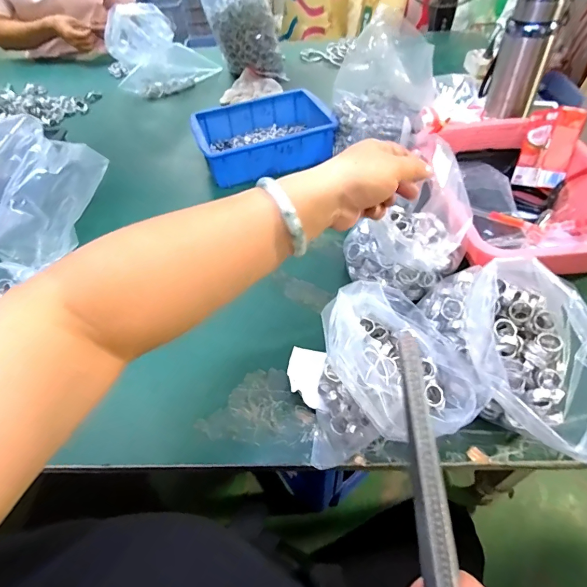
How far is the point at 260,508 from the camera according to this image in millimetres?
1000

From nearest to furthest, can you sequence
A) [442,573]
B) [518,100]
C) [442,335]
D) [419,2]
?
[442,573]
[442,335]
[518,100]
[419,2]

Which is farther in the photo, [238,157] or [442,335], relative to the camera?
[238,157]

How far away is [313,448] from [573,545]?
0.913 metres

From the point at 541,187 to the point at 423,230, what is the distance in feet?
0.740

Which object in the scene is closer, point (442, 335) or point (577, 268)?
point (442, 335)

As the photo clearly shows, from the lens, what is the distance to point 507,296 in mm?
396

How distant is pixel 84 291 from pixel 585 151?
2.154 ft

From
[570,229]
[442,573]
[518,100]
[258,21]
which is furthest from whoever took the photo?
[258,21]

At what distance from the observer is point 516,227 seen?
1.675 feet

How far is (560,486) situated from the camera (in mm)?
904

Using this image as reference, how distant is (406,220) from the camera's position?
485mm

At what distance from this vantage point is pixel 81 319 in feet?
0.742

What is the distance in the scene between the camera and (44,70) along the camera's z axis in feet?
3.717

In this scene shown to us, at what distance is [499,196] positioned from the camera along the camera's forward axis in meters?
0.544

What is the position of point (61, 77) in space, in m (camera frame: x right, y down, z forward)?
(-0.648, -0.603, 1.065)

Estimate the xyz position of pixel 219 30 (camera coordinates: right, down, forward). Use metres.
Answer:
(-0.173, -0.615, 0.893)

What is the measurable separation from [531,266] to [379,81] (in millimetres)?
487

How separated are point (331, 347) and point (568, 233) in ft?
1.168

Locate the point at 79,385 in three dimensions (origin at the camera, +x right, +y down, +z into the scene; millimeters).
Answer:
(-126, 54, 223)

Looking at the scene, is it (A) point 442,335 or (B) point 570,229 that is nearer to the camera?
(A) point 442,335

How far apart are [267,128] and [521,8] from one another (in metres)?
0.449

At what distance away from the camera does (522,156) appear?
1.926 feet
